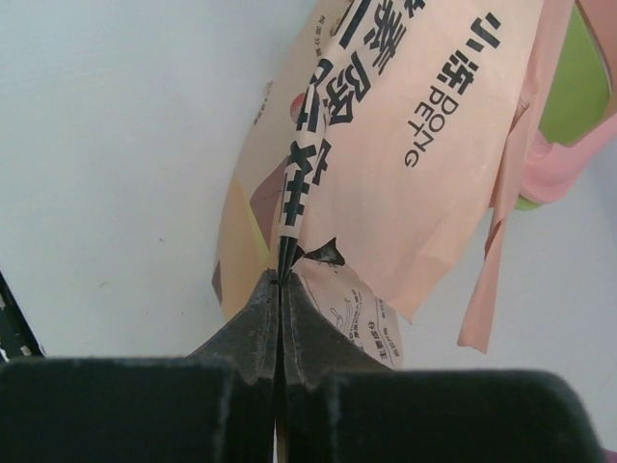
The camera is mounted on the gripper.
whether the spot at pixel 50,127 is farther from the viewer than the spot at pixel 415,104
yes
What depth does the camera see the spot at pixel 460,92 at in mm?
about 168 mm
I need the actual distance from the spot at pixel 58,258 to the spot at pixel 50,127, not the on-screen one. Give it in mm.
about 76 mm
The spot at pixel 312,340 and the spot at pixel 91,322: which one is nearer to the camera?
the spot at pixel 312,340
